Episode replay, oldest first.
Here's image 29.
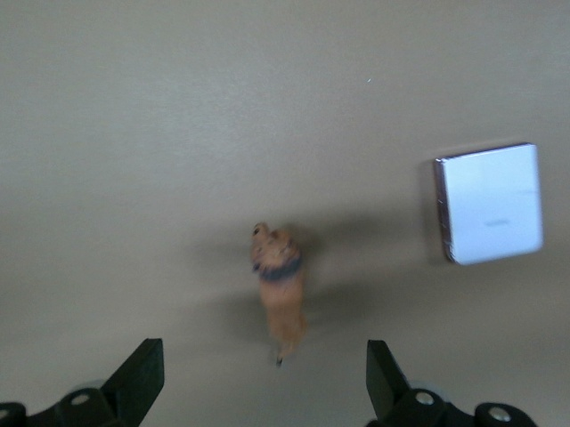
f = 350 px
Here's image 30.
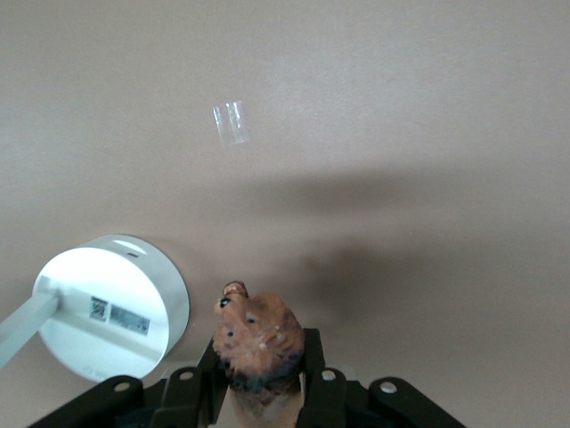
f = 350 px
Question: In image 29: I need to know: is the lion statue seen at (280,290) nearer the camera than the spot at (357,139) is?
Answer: Yes

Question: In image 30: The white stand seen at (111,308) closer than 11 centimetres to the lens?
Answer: No

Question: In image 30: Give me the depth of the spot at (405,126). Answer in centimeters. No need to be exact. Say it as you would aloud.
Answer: Twenty-four centimetres

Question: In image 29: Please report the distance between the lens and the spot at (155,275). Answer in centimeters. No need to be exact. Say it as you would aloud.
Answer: Twenty-eight centimetres

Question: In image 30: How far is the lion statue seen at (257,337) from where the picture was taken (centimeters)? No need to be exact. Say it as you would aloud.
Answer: Thirteen centimetres

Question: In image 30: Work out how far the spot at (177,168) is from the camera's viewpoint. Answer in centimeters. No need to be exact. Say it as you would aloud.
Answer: Twenty-seven centimetres

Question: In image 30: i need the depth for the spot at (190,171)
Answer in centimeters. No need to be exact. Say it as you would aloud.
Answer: Twenty-seven centimetres

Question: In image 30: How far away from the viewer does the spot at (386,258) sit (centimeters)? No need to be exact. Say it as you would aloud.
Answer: Twenty-six centimetres

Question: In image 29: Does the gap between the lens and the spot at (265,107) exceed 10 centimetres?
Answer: Yes

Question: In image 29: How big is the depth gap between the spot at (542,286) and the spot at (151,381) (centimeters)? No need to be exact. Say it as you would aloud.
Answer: Fifteen centimetres

